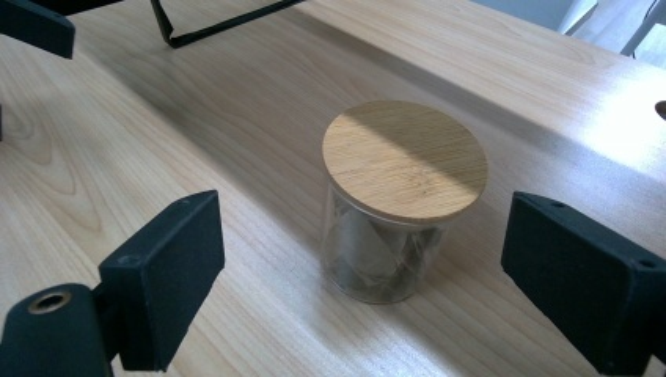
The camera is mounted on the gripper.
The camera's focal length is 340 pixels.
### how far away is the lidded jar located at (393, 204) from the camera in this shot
12.2 cm

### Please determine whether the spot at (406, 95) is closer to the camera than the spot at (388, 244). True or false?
False

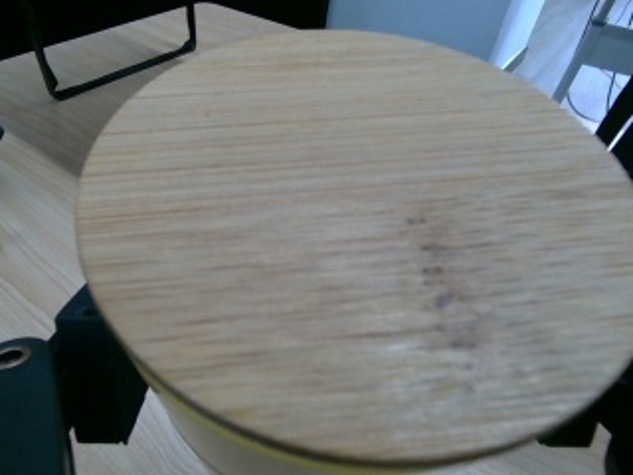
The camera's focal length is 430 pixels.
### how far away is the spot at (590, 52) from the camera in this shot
159.9 cm

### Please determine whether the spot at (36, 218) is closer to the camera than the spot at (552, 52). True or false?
True

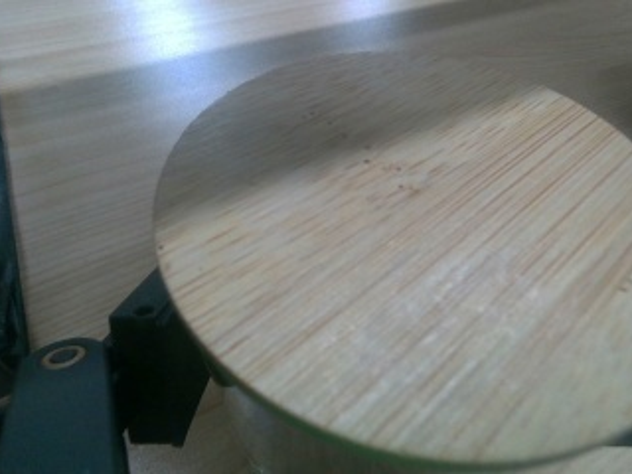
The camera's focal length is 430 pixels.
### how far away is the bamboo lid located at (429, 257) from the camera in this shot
4.3 cm

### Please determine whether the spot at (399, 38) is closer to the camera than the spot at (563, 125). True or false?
False

